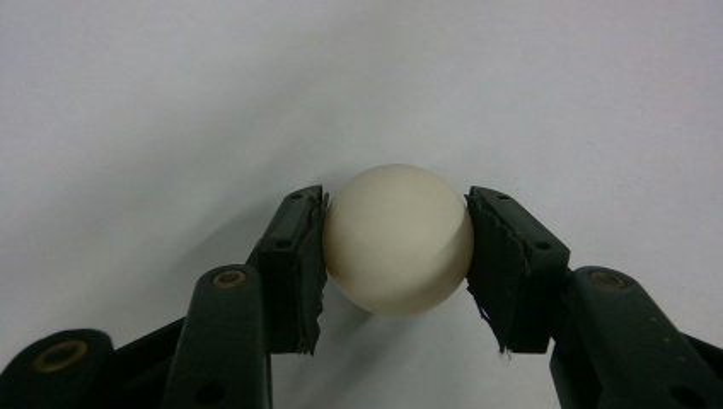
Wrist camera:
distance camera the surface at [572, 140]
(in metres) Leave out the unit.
0.141
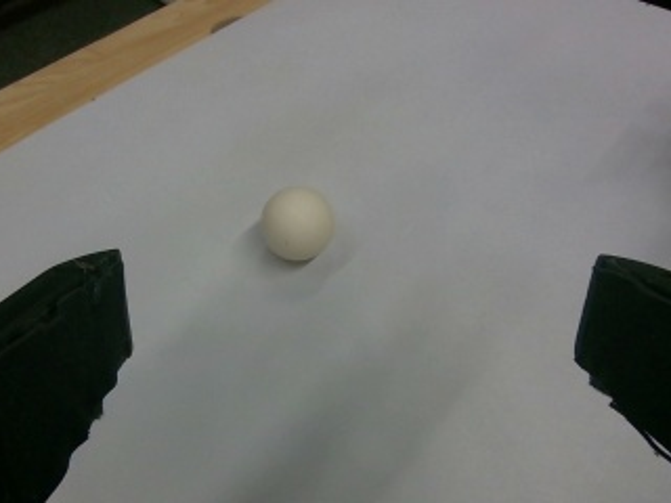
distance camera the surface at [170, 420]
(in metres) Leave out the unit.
0.209
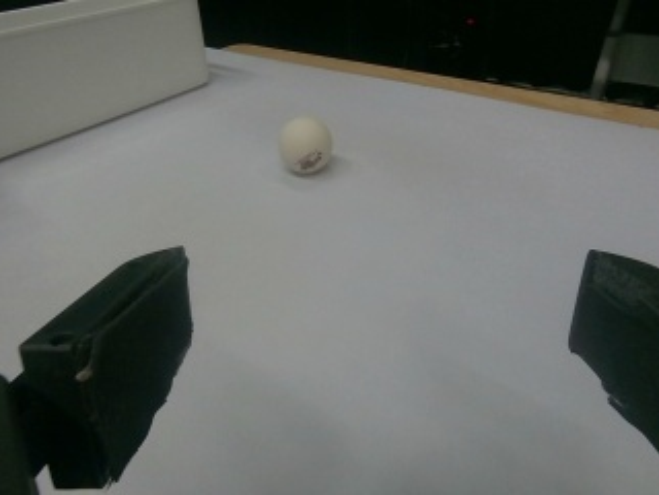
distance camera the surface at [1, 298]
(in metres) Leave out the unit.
0.248
